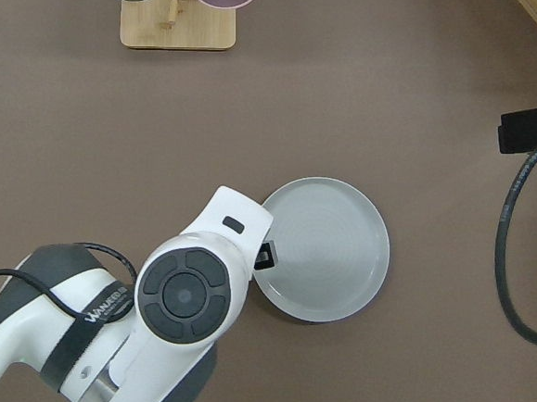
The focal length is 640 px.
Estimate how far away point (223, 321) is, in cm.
46.9
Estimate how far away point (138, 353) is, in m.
0.48
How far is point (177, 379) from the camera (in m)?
0.49
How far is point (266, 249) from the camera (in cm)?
71.2
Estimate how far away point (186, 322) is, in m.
0.46
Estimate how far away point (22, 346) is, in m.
0.50
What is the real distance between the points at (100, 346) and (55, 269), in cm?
7.1
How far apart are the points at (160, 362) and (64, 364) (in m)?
0.08
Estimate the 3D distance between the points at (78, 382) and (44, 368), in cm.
3.2
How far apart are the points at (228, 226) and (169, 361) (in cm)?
16.9
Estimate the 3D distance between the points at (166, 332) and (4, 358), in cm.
12.5
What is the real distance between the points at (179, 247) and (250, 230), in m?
0.15
